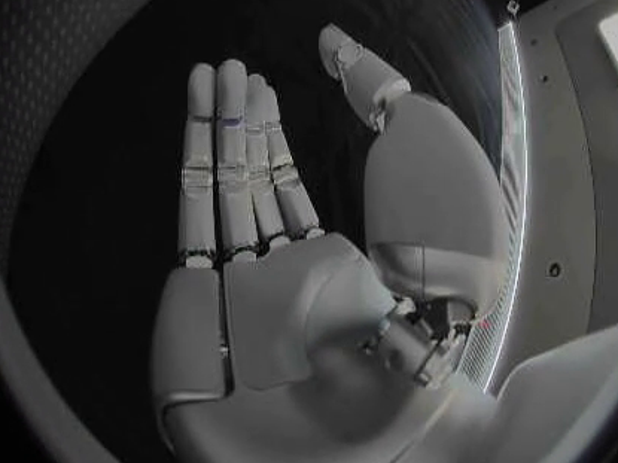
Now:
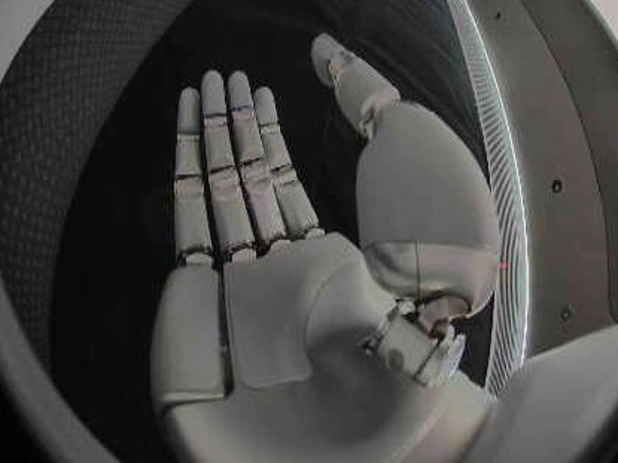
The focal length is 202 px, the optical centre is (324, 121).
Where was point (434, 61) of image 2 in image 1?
[472, 94]
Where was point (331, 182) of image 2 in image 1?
[351, 159]
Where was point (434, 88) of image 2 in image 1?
[466, 119]
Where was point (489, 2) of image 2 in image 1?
[539, 62]
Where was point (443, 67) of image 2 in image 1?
[479, 104]
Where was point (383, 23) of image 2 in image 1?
[434, 35]
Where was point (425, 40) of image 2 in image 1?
[469, 71]
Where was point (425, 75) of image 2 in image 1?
[461, 102]
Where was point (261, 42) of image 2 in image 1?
[318, 2]
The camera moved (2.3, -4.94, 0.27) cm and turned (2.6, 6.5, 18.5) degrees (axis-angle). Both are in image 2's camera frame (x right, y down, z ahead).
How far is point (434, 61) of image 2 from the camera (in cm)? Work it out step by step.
Match in image 1: (472, 94)
Lens distortion: too large to triangulate
Depth ≈ 127.4 cm
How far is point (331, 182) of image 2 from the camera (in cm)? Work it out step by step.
Match in image 1: (351, 159)
Lens distortion: too large to triangulate
Depth ≈ 60.4 cm
